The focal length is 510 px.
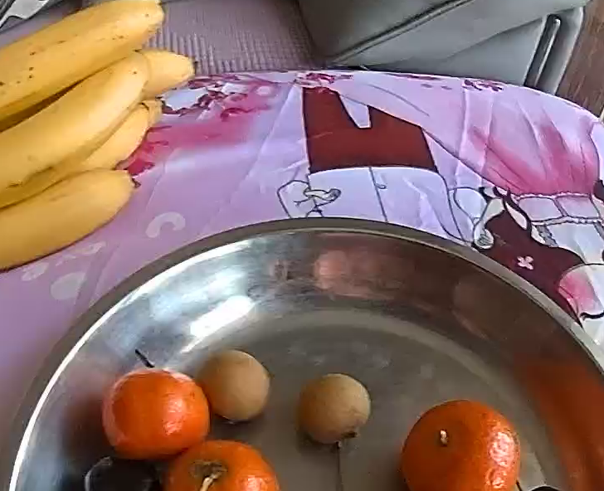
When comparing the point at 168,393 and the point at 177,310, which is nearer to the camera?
the point at 168,393

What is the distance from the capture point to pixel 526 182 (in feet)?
1.020

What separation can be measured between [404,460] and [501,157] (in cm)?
24.1

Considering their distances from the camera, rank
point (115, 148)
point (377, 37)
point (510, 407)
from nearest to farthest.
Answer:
point (510, 407), point (115, 148), point (377, 37)

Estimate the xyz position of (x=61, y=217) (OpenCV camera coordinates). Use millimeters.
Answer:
(-124, -20, 249)

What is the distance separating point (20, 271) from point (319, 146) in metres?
0.192

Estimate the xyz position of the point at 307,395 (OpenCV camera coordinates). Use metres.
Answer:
(0.002, 0.053, 0.176)

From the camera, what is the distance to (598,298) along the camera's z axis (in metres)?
0.237

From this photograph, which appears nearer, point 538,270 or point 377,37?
point 538,270

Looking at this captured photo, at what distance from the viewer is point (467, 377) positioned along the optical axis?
0.203 meters

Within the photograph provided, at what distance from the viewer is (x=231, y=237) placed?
210 mm

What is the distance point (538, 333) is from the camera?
0.195m

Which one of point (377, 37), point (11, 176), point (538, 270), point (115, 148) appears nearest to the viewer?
point (11, 176)

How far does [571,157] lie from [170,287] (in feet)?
0.977

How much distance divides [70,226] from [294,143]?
14.6 cm

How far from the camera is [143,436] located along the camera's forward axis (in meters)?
0.149

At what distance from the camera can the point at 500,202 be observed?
0.293 m

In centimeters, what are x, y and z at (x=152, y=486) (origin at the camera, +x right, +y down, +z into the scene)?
(-4.9, 7.7, 14.7)

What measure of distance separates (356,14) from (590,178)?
23.8 cm

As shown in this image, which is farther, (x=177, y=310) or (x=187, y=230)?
(x=187, y=230)

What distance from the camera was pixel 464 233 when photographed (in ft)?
0.883

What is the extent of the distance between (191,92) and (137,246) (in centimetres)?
18.3

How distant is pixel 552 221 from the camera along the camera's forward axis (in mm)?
282
